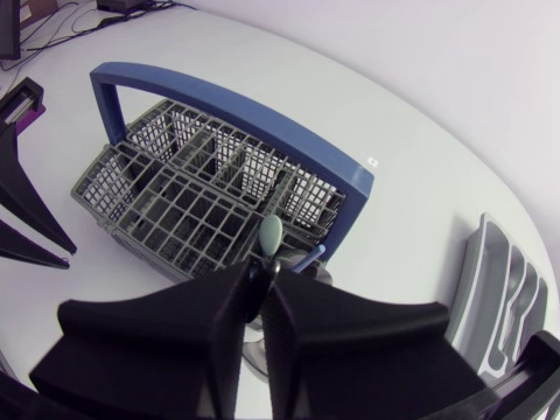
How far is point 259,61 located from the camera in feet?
1.696

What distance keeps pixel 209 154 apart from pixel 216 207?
5.6cm

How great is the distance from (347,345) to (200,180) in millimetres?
193

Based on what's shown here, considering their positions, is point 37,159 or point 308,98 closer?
point 37,159

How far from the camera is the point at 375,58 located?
20.79 inches

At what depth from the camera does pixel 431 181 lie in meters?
0.438

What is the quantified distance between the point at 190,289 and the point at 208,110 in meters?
0.098

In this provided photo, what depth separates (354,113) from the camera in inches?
18.98

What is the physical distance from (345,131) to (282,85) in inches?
6.14

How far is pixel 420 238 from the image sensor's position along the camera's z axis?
374mm

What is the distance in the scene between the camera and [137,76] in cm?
12.8

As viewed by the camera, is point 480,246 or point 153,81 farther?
point 480,246

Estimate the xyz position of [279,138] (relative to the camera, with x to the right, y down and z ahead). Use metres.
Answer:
(0.000, -0.034, 0.122)

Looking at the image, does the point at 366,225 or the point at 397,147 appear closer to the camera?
the point at 366,225

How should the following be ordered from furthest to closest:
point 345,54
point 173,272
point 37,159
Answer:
1. point 345,54
2. point 37,159
3. point 173,272

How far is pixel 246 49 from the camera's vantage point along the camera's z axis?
21.19 inches

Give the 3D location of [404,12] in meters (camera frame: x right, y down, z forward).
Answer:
(0.277, -0.411, 0.400)

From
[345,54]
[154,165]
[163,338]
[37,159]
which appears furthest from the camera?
[345,54]

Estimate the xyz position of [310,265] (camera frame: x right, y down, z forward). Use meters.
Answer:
(0.021, 0.037, 0.172)

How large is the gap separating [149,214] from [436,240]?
1.339 ft

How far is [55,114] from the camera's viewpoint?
14.08 inches

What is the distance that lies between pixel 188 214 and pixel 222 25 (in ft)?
2.153

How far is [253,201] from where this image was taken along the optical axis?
0.216 metres
